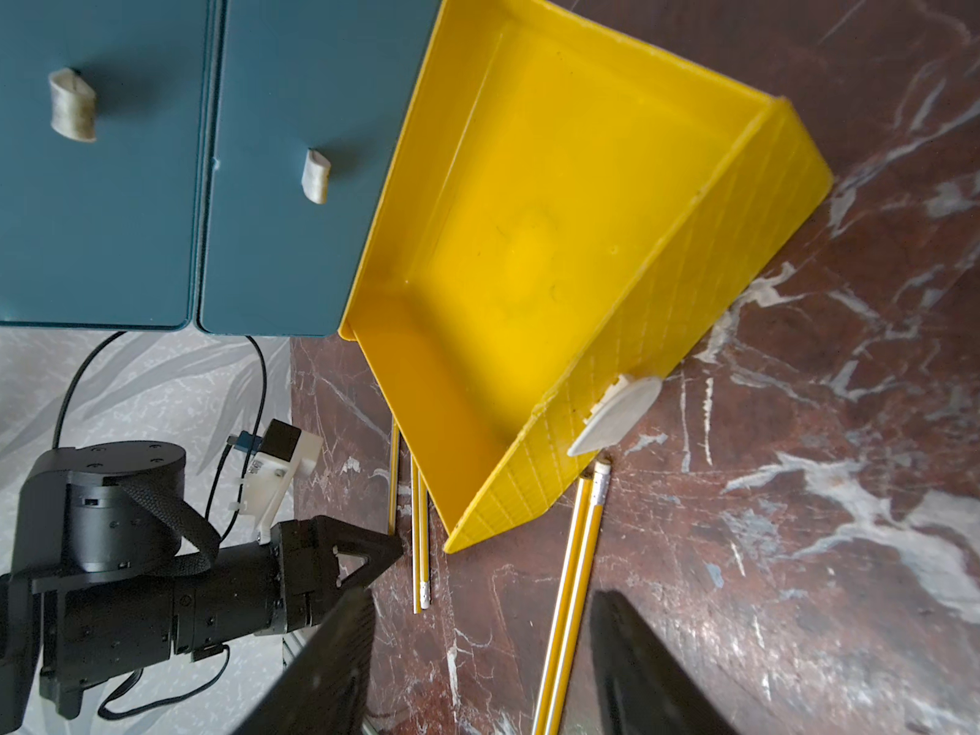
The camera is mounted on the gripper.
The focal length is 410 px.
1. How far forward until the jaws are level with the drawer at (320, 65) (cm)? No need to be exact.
13 centimeters
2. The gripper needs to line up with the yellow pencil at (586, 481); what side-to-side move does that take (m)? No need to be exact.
0.05 meters to the right
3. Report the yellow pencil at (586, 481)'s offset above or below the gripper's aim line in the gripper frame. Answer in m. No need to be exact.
0.05 meters down
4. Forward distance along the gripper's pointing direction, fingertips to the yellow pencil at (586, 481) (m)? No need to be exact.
0.10 meters
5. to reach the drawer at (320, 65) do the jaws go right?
no
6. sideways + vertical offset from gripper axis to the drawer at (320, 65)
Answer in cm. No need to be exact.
6 centimeters to the left, 11 centimeters up
